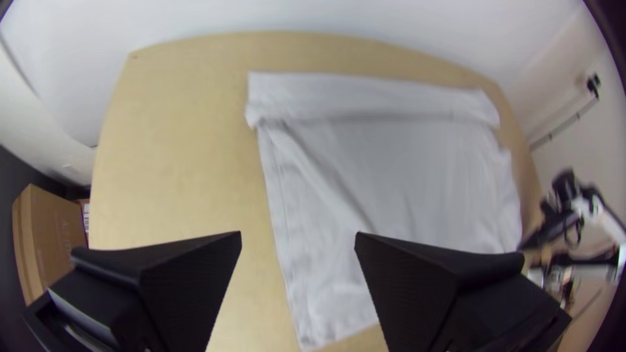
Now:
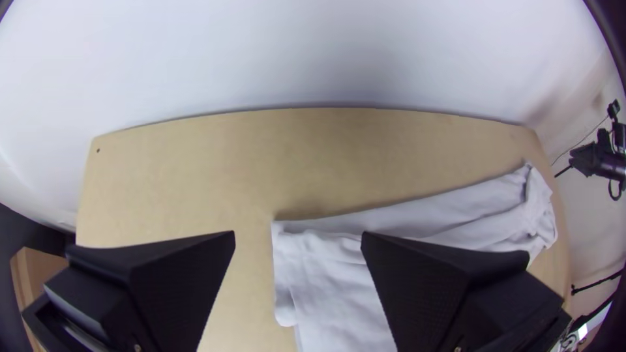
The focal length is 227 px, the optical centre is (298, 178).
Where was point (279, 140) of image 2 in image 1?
[260, 45]
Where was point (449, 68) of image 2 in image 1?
[382, 10]
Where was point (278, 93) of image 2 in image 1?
[261, 24]
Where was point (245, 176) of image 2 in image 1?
[237, 60]
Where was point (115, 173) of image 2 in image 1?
[150, 65]
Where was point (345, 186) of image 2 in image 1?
[299, 66]
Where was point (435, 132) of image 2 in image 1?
[374, 52]
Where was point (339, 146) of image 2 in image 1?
[297, 50]
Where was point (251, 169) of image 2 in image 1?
[241, 57]
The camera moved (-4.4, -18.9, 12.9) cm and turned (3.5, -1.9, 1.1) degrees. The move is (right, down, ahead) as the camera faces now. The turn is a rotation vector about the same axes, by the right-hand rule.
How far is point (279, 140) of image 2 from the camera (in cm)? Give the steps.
Same point in image 1: (260, 45)
Lens distortion: too large to triangulate
Estimated depth ≈ 27.0 cm
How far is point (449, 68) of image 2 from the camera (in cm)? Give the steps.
Same point in image 1: (382, 10)
Lens distortion: too large to triangulate
Estimated depth ≈ 27.0 cm
